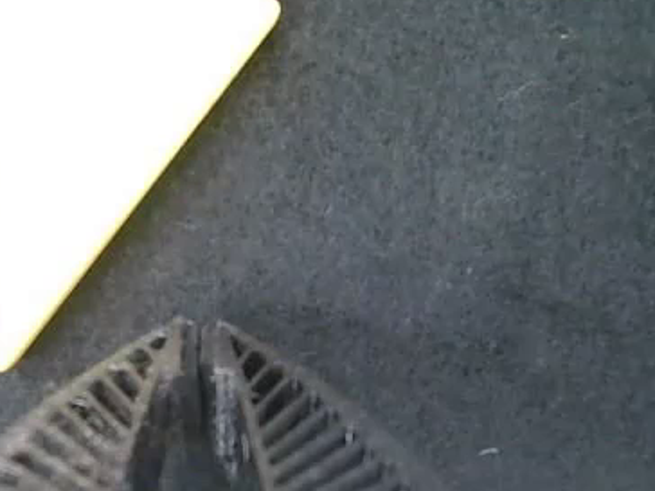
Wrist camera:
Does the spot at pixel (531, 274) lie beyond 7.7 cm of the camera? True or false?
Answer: True
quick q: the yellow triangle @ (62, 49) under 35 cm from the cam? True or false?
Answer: True
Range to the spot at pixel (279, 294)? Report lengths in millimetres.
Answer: 155 mm from the camera.
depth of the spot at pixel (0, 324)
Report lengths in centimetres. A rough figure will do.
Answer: Somewhere near 15 cm.
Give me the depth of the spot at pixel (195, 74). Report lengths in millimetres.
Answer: 148 mm from the camera.
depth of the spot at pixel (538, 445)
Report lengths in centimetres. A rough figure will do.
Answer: About 16 cm.
